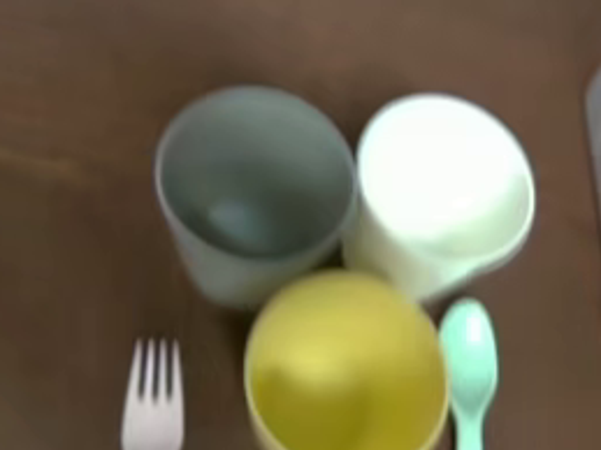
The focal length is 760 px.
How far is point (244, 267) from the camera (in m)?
0.280
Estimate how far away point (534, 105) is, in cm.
43.8
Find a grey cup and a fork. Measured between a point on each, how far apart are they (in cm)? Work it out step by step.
Grey cup: at (254, 163), depth ≈ 34.2 cm
Fork: at (156, 383), depth ≈ 33.6 cm
Difference across the image ≈ 10.8 cm
Depth difference = 34.2 − 33.6 = 0.6 cm
Total distance = √(difference across the image² + depth difference²) = √(10.8² + 0.6²) = 10.8 cm
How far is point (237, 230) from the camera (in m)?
0.369
